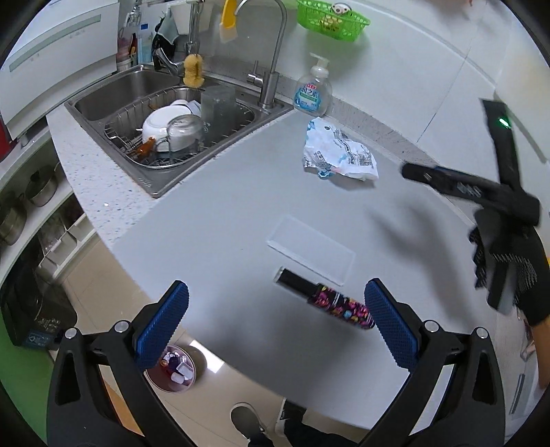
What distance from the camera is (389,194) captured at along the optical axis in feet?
1.179

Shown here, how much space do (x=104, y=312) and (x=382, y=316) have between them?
1236 mm

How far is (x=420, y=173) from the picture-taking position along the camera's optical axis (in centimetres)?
16.7

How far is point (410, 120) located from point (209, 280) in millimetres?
516

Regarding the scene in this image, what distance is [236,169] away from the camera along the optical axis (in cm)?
30.9

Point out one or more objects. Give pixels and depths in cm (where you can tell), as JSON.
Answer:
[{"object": "green basket", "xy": [331, 19]}, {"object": "colourful patterned label", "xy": [327, 299], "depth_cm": 20.4}, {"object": "flat clear plastic sheet", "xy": [311, 253]}, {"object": "steel sink", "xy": [114, 87]}, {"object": "soap pump bottle", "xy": [313, 89], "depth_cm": 40.8}, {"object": "round bin", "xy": [172, 369], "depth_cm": 66.8}]

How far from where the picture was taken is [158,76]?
0.565m

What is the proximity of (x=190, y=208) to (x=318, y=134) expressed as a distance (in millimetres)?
235

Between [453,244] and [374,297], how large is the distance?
40.5cm

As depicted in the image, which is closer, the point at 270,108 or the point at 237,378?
the point at 270,108

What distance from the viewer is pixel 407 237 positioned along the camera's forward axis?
0.306m

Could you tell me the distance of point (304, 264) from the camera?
9.59 inches

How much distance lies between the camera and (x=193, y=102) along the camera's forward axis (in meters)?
0.439

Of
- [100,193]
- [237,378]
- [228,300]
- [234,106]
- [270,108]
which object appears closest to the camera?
[228,300]

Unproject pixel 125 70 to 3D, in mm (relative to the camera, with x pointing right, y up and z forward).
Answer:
(-632, 644, 542)

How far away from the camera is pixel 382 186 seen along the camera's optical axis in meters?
0.365

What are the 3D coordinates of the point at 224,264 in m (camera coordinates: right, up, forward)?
(-0.056, -0.046, 0.225)

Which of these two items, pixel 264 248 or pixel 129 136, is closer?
pixel 264 248
